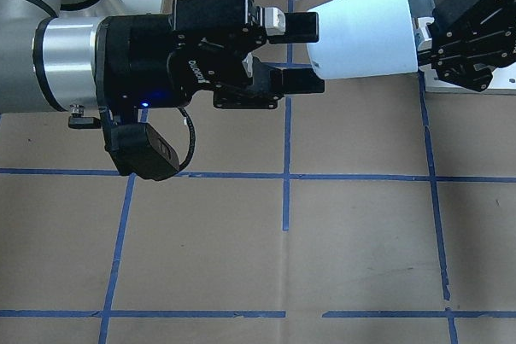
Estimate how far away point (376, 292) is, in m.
0.873
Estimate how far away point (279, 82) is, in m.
0.536
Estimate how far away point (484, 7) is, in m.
0.480
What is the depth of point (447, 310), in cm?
86.6
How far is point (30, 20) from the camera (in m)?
0.478
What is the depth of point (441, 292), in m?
0.878
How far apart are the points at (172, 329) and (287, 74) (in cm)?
44.9
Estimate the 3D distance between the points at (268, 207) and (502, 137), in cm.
42.6
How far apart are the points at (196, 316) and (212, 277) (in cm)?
6.2
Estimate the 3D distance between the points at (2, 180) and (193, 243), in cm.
32.7
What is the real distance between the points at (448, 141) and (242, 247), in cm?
40.1
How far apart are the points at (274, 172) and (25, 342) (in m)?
0.440
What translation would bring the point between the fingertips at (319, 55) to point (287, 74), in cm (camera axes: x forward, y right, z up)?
4.5, -2.9, -0.4
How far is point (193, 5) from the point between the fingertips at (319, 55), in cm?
11.1
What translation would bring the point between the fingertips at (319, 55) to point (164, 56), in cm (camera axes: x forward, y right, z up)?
-3.1, -11.9, -1.0
